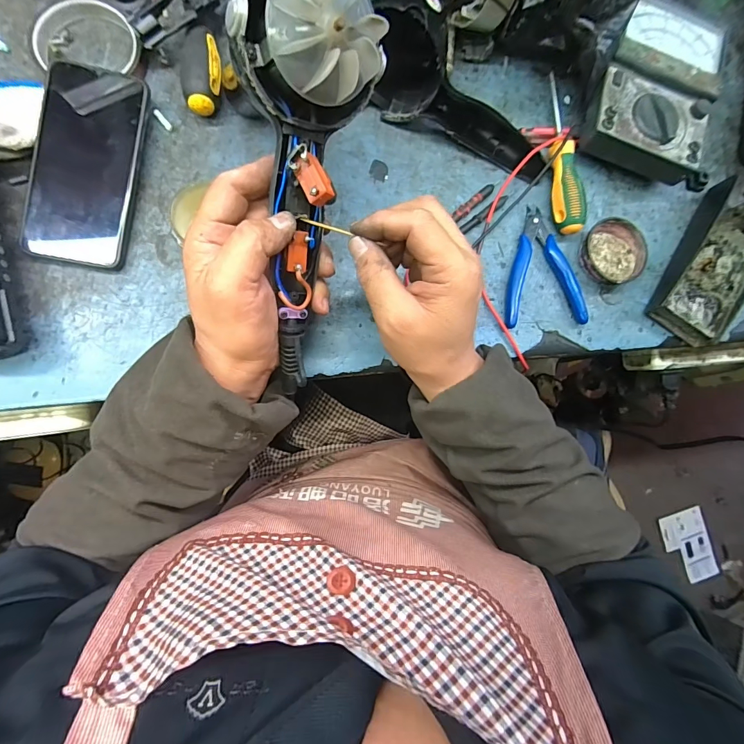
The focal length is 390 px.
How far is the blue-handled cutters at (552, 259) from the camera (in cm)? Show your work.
Edge pixels: (527, 208), (584, 324)
True size across the line of sight ≈ 12.4 cm
Size in the image = √((584 - 527)² + (324 - 208)²) = 129 px
Distance = focal length · true size / size in the image = 390 · 12.4 / 129 = 37.5 cm
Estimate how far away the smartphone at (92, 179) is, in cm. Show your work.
Edge pixels: (103, 69), (69, 263)
True size across the line of sight ≈ 16.4 cm
Size in the image = √((103 - 69)² + (263 - 69)²) = 197 px
Distance = focal length · true size / size in the image = 390 · 16.4 / 197 = 32.5 cm
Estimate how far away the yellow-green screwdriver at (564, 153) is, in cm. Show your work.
Edge pixels: (553, 72), (559, 233)
True size across the line of sight ≈ 15.7 cm
Size in the image = √((559 - 553)² + (233 - 72)²) = 161 px
Distance = focal length · true size / size in the image = 390 · 15.7 / 161 = 38.0 cm
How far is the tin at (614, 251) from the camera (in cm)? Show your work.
Edge pixels: (613, 217), (613, 286)
True size across the line of sight ≈ 6.7 cm
Size in the image = 286 - 217 = 69 px
Distance = focal length · true size / size in the image = 390 · 6.7 / 69 = 37.9 cm
